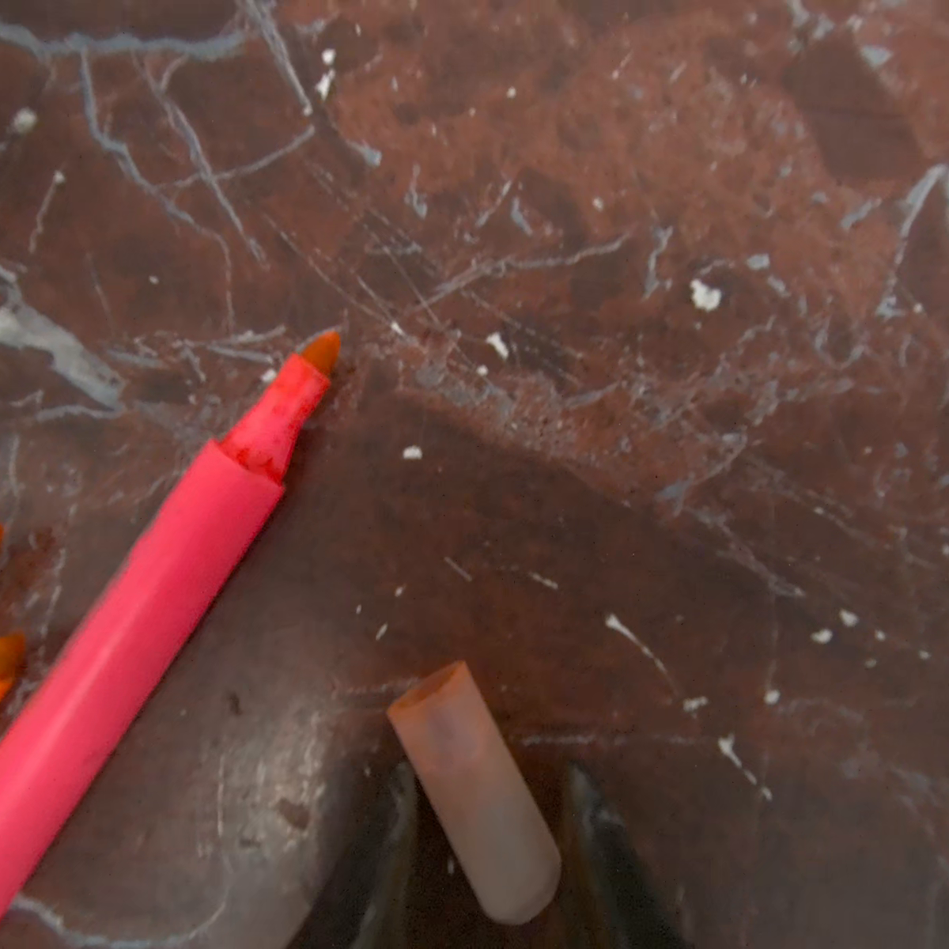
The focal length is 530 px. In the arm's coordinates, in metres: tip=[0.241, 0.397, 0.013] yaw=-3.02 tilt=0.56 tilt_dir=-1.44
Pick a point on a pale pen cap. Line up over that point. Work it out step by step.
Pale pen cap: pixel (475, 789)
Spot straight below the gripper: (476, 784)
Offset right in the picture ≈ 0.000 m
Offset up in the picture ≈ 0.000 m
Picture right, in the arm's axes = (cos(yaw), sin(yaw)) = (cos(-3.02), sin(-3.02)) = (-0.993, -0.121)
Picture up, in the arm's axes = (-sin(yaw), cos(yaw)) = (0.121, -0.993)
Move = offset right × picture right + offset up × picture up = 0.000 × (-0.993, -0.121) + 0.000 × (0.121, -0.993) = (0.000, 0.000) m
Goal = tip + move = (0.241, 0.397) + (0.000, 0.000) = (0.241, 0.397) m
Length of the move = √(0.000² + 0.000²) = 0.000 m
Lined up before the move (within 0.02 m)? 0.000 < 0.02, so yes
